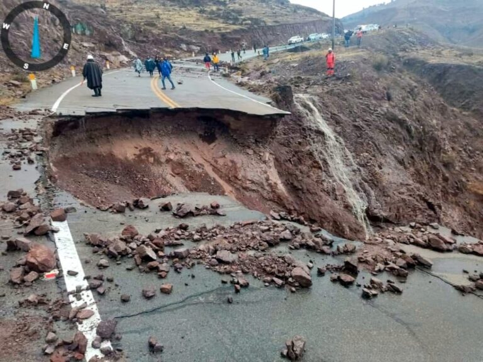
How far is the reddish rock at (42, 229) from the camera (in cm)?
468.0
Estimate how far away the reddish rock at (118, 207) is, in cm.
593.8
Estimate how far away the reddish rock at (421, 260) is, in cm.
525.4
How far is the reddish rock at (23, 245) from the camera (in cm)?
426.6
